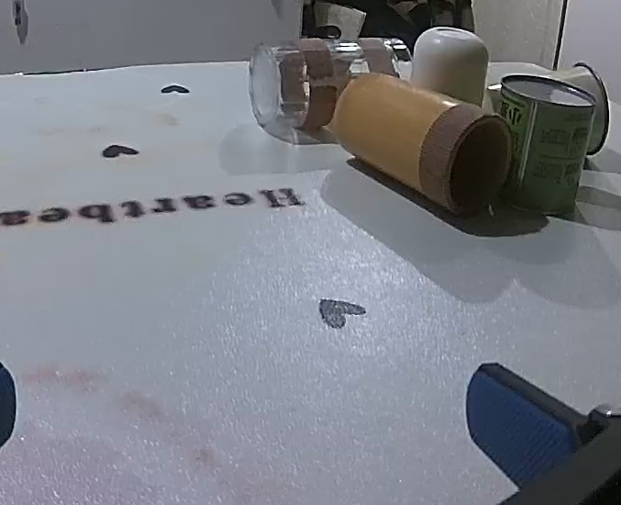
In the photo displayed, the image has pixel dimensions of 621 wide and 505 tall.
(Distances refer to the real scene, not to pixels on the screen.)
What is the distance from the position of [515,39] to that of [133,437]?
90.36 inches

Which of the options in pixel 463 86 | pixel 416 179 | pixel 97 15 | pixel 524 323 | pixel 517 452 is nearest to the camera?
pixel 517 452

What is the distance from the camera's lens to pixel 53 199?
1.363 ft

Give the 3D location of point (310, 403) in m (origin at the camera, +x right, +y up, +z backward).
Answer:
(0.001, -0.062, -0.277)

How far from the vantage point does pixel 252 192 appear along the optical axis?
0.449 m

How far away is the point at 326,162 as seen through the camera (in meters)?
0.504

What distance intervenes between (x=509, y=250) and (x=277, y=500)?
0.791ft

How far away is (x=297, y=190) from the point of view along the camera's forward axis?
1.507ft

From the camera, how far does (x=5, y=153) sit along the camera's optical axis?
47.1cm

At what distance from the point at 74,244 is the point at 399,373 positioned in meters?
0.193

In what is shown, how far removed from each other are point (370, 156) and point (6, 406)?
37.6cm

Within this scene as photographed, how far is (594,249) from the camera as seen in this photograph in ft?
1.375

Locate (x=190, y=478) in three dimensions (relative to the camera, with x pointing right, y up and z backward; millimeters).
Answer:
(-42, -82, -234)

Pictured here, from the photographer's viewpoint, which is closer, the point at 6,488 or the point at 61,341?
the point at 6,488

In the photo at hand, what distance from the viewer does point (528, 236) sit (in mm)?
430

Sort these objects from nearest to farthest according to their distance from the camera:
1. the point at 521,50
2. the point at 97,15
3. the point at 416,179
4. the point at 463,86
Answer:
the point at 416,179, the point at 463,86, the point at 97,15, the point at 521,50

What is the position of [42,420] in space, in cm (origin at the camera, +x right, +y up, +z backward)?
(-10.4, -6.7, -24.9)

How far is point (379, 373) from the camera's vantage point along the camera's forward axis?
0.298 meters

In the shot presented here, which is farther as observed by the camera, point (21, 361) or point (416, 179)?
point (416, 179)

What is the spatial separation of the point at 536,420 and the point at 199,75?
62.9 centimetres

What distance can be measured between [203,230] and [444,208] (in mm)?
164

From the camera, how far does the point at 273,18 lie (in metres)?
1.307

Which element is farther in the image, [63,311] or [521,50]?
[521,50]
